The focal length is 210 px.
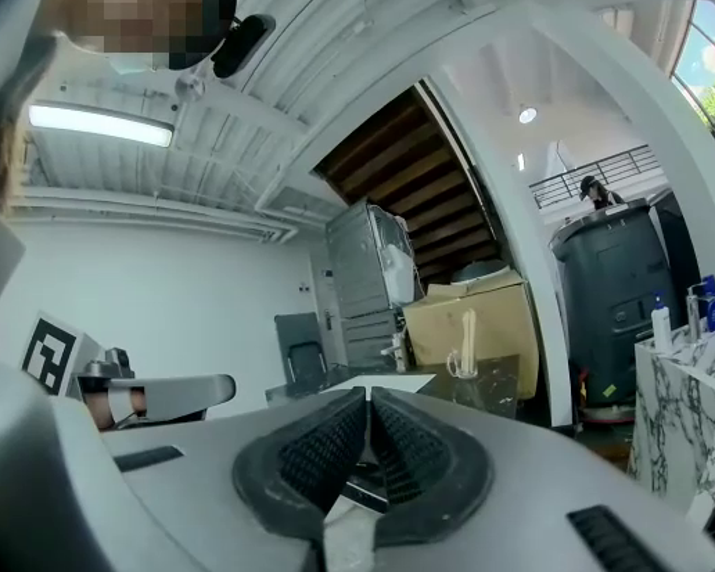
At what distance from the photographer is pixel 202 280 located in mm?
2179

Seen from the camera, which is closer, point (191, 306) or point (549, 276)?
point (549, 276)

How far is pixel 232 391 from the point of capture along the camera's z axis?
0.17 metres

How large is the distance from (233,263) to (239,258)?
11.6cm

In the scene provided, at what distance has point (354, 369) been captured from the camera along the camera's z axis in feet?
3.85

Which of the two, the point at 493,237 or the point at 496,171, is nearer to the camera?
the point at 496,171

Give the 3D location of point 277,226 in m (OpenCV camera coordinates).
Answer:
(-1.061, -0.788, 2.648)

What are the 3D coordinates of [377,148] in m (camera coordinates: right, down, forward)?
(0.186, -1.340, 1.826)

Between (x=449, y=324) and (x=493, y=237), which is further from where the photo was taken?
(x=493, y=237)

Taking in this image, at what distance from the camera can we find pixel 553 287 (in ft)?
2.31

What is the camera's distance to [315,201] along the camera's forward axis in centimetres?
268.4

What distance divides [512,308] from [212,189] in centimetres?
299.8

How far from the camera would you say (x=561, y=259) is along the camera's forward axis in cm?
81.1

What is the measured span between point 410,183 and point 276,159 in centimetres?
144.0

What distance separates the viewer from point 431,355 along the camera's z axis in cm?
89.1

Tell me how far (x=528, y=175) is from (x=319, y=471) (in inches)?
274.09

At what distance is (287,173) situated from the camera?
1.90 metres

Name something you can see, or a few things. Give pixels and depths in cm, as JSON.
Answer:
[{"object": "cup", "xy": [460, 367], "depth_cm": 61.2}, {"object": "toothbrush", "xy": [469, 333], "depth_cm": 61.8}]
